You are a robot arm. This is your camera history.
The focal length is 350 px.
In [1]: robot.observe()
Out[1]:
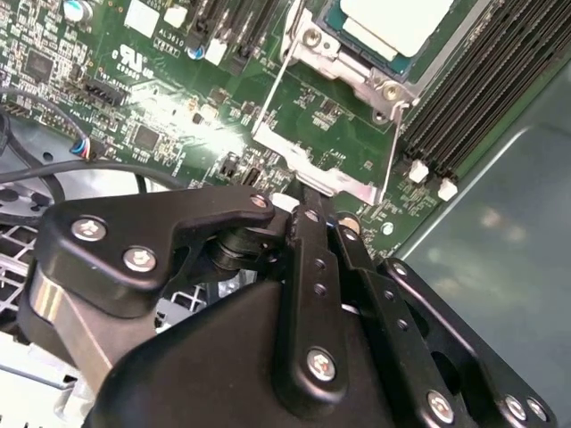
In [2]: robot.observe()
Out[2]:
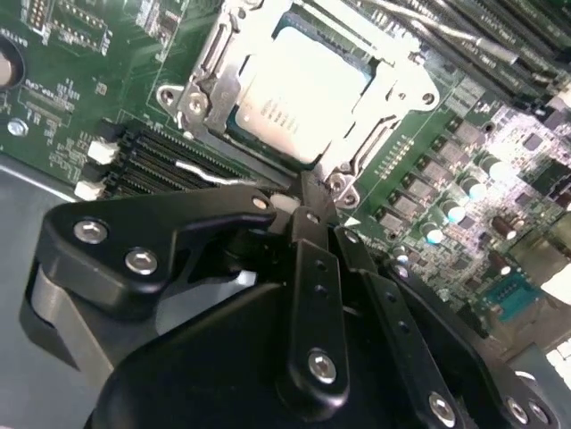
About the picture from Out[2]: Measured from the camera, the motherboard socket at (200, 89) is 5.6 inches away.
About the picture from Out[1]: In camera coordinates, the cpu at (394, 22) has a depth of 6.2 inches.
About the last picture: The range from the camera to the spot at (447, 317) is 4.1 inches.
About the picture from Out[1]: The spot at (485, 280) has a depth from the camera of 6.4 inches.
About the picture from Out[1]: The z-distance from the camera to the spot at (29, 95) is 7.0 inches.
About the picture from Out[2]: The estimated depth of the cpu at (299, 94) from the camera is 5.6 inches.
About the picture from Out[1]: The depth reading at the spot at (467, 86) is 6.9 inches.
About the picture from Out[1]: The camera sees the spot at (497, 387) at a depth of 3.3 inches.
